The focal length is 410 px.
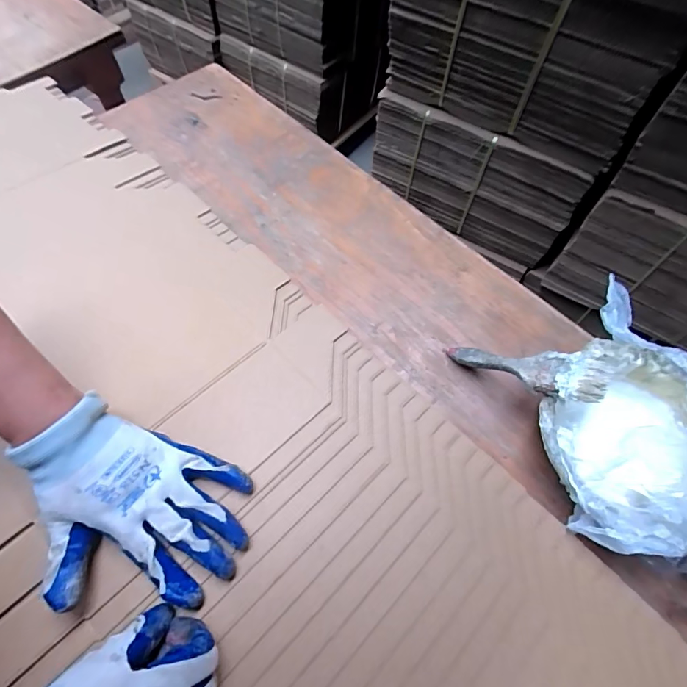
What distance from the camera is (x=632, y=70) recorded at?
65.0cm

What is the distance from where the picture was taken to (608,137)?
74.5 centimetres

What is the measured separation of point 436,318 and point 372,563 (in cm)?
31.2

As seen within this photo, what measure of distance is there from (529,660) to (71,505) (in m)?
0.395

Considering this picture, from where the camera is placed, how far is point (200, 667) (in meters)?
0.284

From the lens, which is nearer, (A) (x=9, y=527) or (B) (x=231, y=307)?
(A) (x=9, y=527)

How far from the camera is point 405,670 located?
331 millimetres

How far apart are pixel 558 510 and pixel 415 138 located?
0.857 m

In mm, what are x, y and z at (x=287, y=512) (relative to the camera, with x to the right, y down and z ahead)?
(-51, 154, 373)

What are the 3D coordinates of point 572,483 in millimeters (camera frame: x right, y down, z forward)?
(217, 132, 387)

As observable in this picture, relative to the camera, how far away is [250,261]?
1.693 feet

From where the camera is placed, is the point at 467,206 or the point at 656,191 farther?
the point at 467,206

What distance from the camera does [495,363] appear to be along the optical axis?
0.470 m

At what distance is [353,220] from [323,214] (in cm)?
4.8

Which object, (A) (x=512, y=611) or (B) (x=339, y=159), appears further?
(B) (x=339, y=159)

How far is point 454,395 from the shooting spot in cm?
49.7

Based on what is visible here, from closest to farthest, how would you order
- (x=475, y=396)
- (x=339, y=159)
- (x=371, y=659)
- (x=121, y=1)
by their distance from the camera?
(x=371, y=659) → (x=475, y=396) → (x=339, y=159) → (x=121, y=1)

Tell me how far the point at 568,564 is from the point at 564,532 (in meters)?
0.028

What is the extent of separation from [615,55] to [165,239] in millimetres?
750

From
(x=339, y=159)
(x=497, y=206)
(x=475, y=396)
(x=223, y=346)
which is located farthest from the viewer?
(x=497, y=206)

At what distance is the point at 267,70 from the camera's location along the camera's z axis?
5.074ft

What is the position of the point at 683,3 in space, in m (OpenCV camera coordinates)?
(0.463, -0.463, 0.555)

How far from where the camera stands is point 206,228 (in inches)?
21.56
